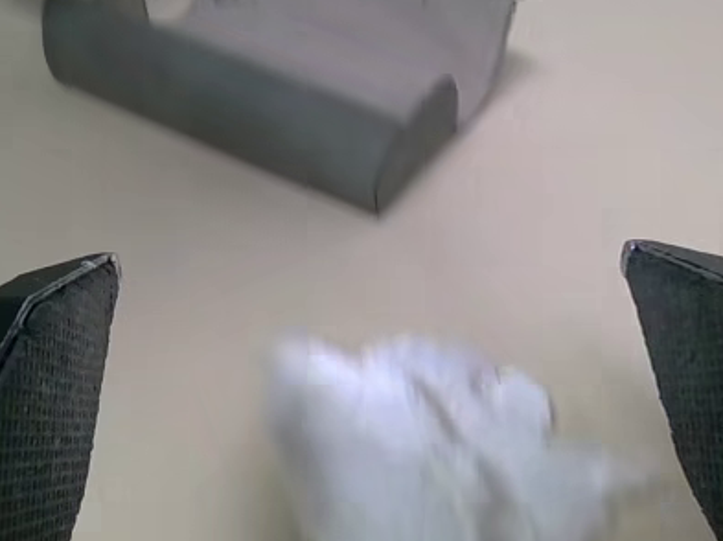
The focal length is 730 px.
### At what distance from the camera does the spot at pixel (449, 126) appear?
about 0.262 meters

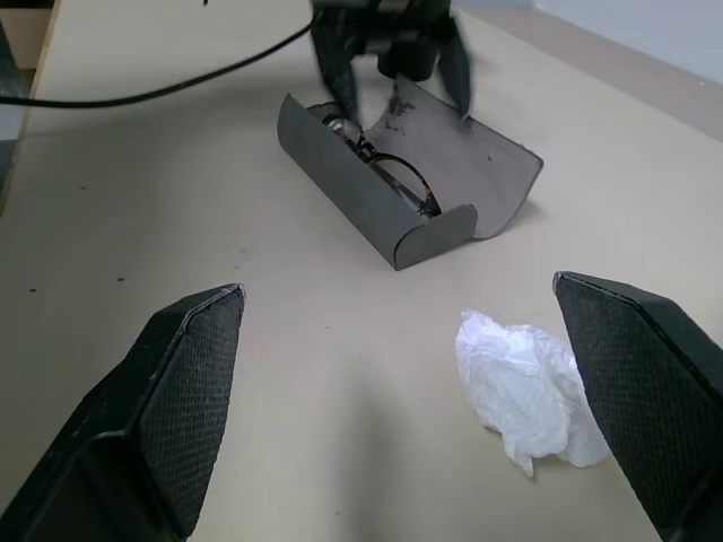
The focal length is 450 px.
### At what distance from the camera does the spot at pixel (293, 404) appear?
about 0.178 meters

